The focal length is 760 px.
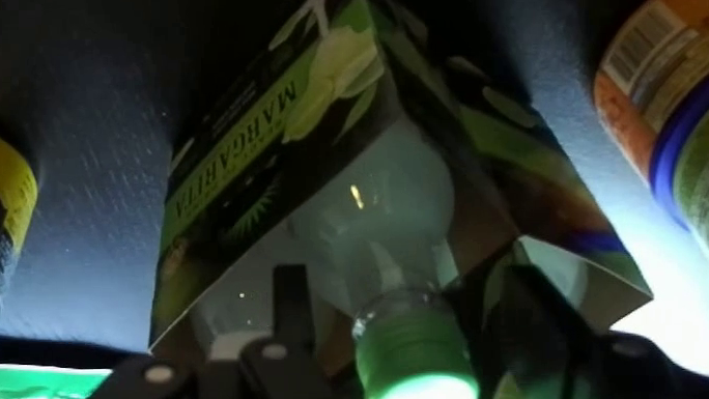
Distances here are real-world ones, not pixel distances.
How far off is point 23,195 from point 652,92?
23.6 cm

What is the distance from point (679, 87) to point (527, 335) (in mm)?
146

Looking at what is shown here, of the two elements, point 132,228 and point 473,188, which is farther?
point 132,228

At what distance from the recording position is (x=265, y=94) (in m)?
0.251

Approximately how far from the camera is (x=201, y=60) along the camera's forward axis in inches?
11.38

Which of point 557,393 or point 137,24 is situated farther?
point 137,24

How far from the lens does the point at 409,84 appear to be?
8.05 inches

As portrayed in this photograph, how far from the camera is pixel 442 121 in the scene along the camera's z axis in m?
0.206

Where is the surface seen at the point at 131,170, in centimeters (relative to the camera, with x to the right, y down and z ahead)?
(-9.5, -1.2, 31.4)

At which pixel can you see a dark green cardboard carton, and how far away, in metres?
(246, 166), 0.230 metres

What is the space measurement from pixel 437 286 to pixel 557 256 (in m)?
0.037

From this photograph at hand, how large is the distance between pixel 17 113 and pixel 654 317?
33.4 cm

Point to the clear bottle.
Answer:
[386,243]

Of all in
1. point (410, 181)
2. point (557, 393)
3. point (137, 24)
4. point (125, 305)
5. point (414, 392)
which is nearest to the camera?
point (557, 393)

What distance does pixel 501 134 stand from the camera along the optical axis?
24.7 centimetres

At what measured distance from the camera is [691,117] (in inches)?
10.26

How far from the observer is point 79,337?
14.59 inches

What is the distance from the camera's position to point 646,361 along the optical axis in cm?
12.7

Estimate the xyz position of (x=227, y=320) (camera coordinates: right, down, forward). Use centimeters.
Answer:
(-3.6, 3.4, 21.0)
